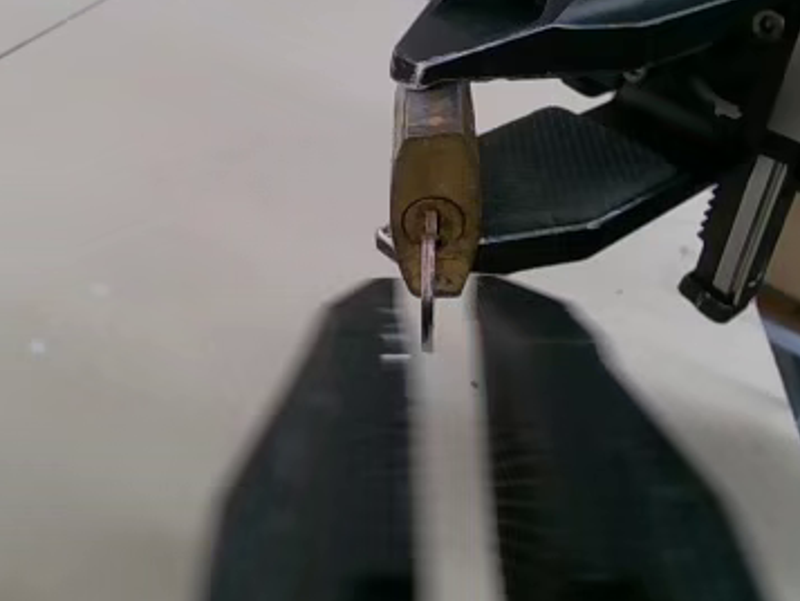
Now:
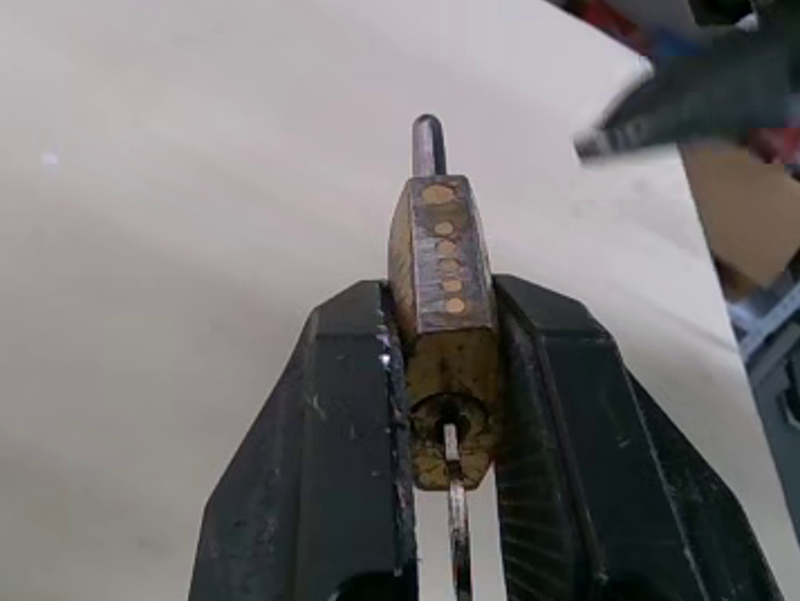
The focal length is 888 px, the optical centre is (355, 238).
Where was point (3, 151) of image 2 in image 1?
[58, 285]
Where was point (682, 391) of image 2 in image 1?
[735, 464]
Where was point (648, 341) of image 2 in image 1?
[698, 415]
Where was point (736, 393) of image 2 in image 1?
[790, 451]
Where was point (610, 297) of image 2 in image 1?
[657, 371]
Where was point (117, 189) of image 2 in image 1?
[164, 312]
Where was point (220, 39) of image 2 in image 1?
[259, 150]
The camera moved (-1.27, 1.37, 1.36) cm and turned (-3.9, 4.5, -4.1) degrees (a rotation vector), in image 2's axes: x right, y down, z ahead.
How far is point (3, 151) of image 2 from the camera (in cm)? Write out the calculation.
In image 1: (58, 285)
Lens distortion: small
With the camera's turn undone = (58, 285) rotated by (3.9, -4.5, 4.1) degrees = (-22, 201)
Shift in y = 201 - 151 = 50 px
Pixels from centre = 201 - 238 = -37 px
Depth = (focal length * move down - pixels from centre * move ahead) / shift = (888 * 1.37 - (-37) * 1.36) / 50 = (1216.56 - (-50.32)) / 50 = 1266.88 / 50 = 25.3 cm
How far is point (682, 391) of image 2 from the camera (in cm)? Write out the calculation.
In image 1: (735, 464)
Lens distortion: small
With the camera's turn undone = (735, 464) rotated by (3.9, -4.5, 4.1) degrees = (636, 418)
Shift in x = 636 - 682 = -46 px
Pixels from centre = 636 - 355 = 281 px
Depth = (focal length * move right - pixels from centre * move ahead) / shift = (888 * (-1.27) - 281 * 1.36) / (-46) = (-1127.76 - 382.16) / (-46) = -1509.92 / (-46) = 32.8 cm
